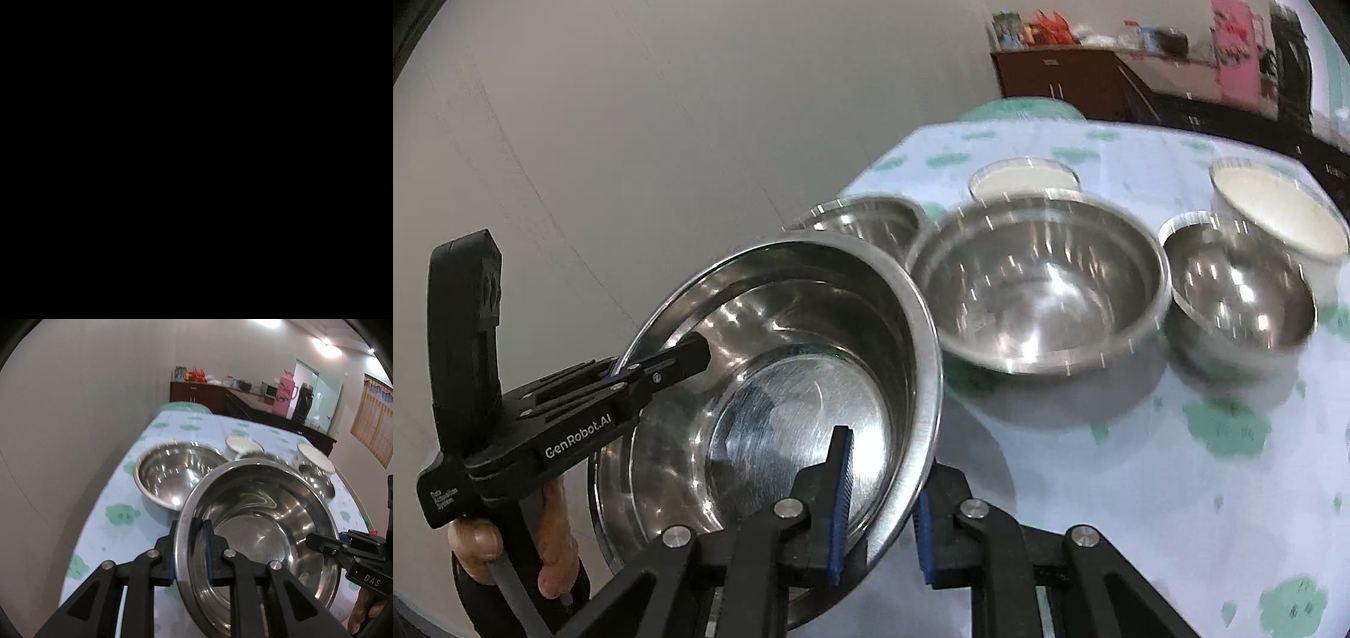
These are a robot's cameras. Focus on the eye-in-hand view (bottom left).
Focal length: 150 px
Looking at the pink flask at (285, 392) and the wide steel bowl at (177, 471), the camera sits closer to the wide steel bowl.
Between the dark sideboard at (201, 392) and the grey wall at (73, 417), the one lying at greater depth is the dark sideboard.
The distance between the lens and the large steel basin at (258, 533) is 0.155 m.
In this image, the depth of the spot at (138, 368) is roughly 0.789 m.
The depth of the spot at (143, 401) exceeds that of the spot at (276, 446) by 0.612 m.
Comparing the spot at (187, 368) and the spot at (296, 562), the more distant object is the spot at (187, 368).
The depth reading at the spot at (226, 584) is 0.064 m.
